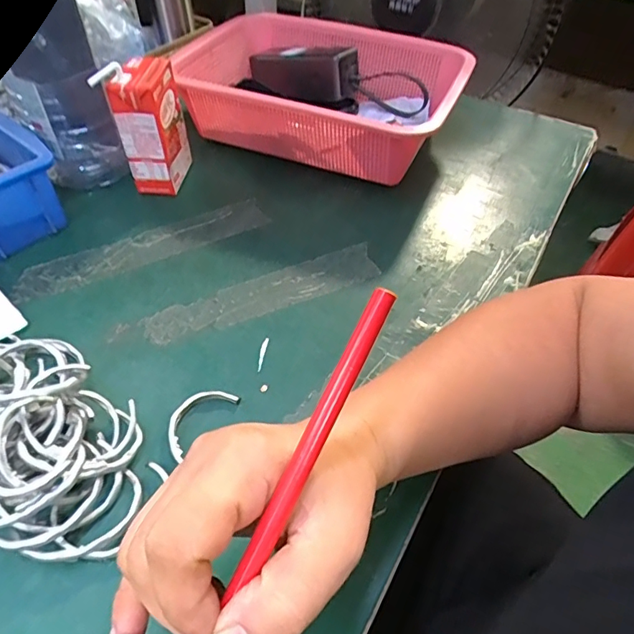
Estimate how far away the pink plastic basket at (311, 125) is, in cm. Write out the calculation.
Edge pixels: (173, 54), (445, 122)
Real size ≈ 31.9 cm
Apparent size = √((445 - 173)² + (122 - 54)²) = 280 px
Focal length ≈ 480 px
Distance = focal length × real size / apparent size = 480 × 31.9 / 280 = 54.7 cm
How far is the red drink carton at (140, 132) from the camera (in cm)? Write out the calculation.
Edge pixels: (136, 58), (172, 196)
Real size ≈ 13.7 cm
Apparent size = √((172 - 136)² + (196 - 58)²) = 143 px
Distance = focal length × real size / apparent size = 480 × 13.7 / 143 = 46.0 cm
